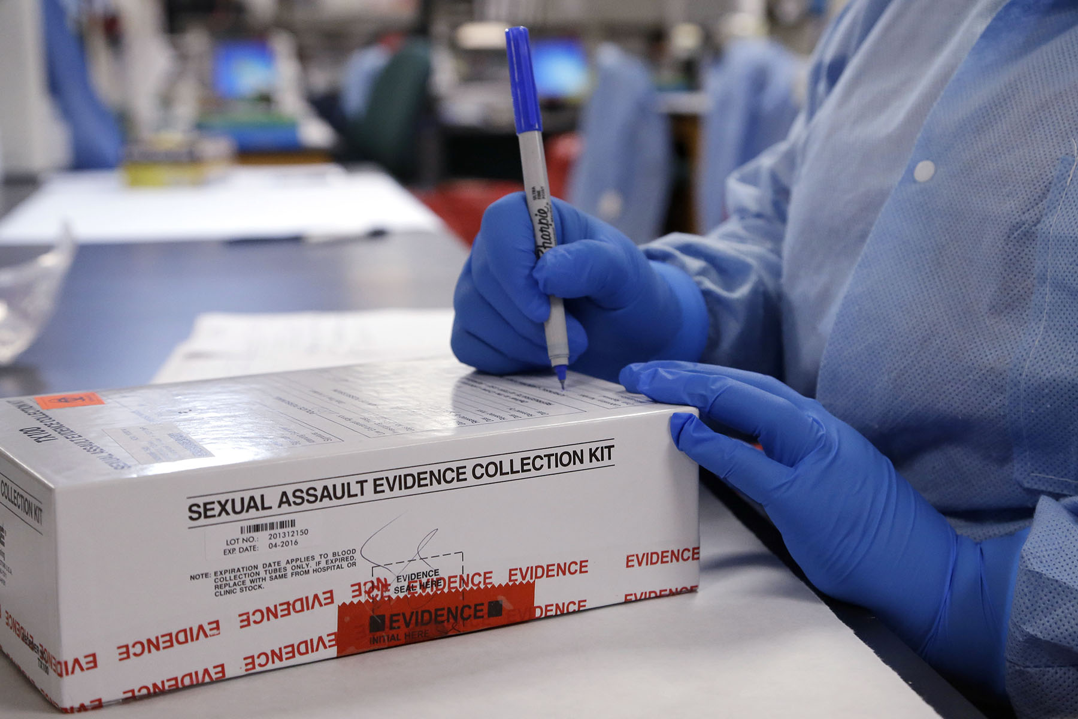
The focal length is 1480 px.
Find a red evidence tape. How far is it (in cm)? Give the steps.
Location: (431, 615)
Opposite edges: (336, 634), (533, 600)
Apparent size = √((533 − 336)² + (634 − 600)²) = 200 px
Physical size ≈ 6.7 cm
Depth = focal length × physical size / apparent size = 1480 × 6.7 / 200 = 49.6 cm
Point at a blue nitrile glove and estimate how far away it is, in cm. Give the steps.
Location: (846, 514)
Opposite edges: (652, 362), (1002, 643)
Apparent size = √((1002 − 652)² + (643 − 362)²) = 449 px
Physical size ≈ 16.5 cm
Depth = focal length × physical size / apparent size = 1480 × 16.5 / 449 = 54.4 cm
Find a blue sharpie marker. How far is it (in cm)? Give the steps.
Location: (535, 182)
Opposite edges: (515, 27), (564, 386)
Apparent size = √((564 − 515)² + (386 − 27)²) = 362 px
Physical size ≈ 14.2 cm
Depth = focal length × physical size / apparent size = 1480 × 14.2 / 362 = 58.1 cm
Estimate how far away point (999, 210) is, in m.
0.598
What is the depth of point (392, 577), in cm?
49.0
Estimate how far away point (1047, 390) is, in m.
0.574
